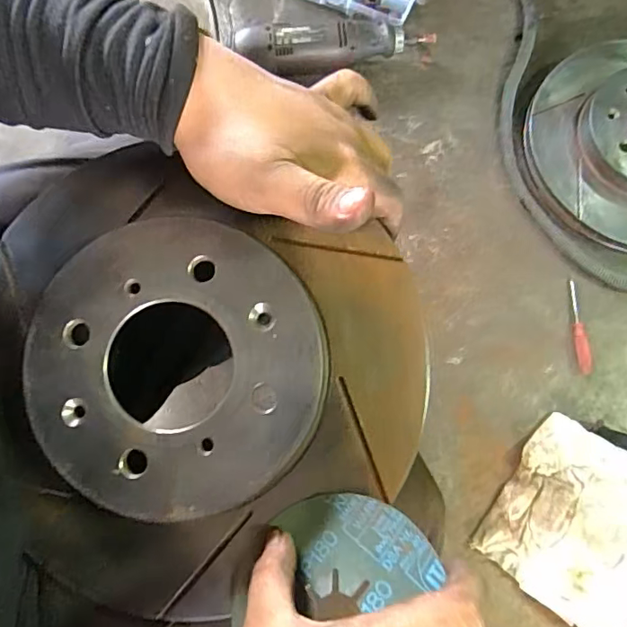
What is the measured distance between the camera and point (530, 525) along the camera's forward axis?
48.2 centimetres

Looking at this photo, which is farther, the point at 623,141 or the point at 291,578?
the point at 623,141

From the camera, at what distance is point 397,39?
1.985 feet

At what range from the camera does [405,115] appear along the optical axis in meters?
0.621

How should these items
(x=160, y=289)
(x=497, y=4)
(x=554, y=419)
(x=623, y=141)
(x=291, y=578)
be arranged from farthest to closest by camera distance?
(x=497, y=4)
(x=623, y=141)
(x=554, y=419)
(x=160, y=289)
(x=291, y=578)

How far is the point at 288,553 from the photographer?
238 millimetres

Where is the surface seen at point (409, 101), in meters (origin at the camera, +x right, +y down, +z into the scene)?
(0.111, -0.244, 0.627)

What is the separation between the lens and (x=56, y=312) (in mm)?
260

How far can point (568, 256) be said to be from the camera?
1.865ft

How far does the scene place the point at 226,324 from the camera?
0.256m

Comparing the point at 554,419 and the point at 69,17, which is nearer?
the point at 69,17

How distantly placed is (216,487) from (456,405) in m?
0.334

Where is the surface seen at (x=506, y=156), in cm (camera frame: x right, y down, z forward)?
(21.7, -17.5, 60.4)

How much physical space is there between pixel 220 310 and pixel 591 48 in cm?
59.7

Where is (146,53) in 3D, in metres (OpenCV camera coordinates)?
(-0.071, -0.109, 0.227)

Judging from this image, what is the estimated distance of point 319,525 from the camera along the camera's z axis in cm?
25.4

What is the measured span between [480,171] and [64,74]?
1.531 ft

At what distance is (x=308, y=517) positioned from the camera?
0.257 metres

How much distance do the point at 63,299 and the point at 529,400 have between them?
1.447 feet

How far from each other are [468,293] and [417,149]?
180 millimetres

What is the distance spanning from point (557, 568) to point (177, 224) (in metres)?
0.458

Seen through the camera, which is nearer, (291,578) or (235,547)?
(291,578)

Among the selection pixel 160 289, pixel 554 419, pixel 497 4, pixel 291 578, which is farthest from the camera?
pixel 497 4
